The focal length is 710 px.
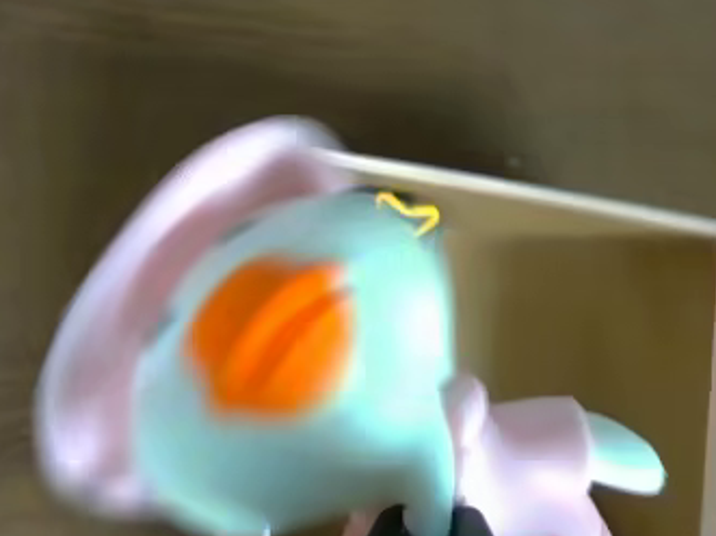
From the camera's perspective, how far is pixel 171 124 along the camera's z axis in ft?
1.049

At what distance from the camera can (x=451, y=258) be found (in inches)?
13.79

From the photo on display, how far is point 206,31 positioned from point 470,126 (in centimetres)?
13.4

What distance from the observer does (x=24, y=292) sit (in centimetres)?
29.9

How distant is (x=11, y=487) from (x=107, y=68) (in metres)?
0.177

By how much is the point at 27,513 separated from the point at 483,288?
224 millimetres

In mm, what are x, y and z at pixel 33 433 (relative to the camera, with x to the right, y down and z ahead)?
(-130, 67, 295)

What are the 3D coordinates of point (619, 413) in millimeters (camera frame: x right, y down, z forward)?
(131, 73, 337)

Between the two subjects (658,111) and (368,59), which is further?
(658,111)

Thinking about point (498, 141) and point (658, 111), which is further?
point (658, 111)

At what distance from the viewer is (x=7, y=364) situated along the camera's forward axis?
0.295 meters

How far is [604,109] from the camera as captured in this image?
0.387 meters

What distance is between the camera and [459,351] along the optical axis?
13.71 inches

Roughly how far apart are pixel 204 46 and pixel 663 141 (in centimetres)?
25.8

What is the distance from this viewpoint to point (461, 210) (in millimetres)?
294

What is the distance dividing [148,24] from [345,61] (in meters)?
0.088

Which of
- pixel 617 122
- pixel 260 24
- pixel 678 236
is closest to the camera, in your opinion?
pixel 678 236

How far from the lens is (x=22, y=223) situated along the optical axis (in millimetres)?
301

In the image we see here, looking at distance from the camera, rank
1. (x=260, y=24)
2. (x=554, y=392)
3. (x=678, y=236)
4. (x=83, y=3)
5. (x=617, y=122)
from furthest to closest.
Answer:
1. (x=617, y=122)
2. (x=554, y=392)
3. (x=260, y=24)
4. (x=83, y=3)
5. (x=678, y=236)

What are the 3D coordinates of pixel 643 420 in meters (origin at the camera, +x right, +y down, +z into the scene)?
(0.136, 0.072, 0.318)

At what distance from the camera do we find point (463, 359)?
348 mm

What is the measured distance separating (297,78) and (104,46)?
0.270ft

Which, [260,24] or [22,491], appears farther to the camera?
[260,24]
